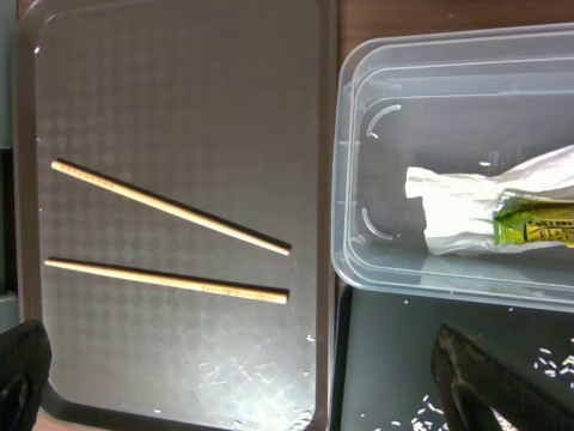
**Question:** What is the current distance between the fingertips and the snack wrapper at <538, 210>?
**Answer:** The straight-line distance between the gripper tips and the snack wrapper at <538, 210> is 24.6 cm.

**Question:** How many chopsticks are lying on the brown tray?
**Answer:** There are two chopsticks on the brown tray.

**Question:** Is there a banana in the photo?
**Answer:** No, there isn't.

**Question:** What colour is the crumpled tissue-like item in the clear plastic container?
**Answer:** The crumpled item is white.

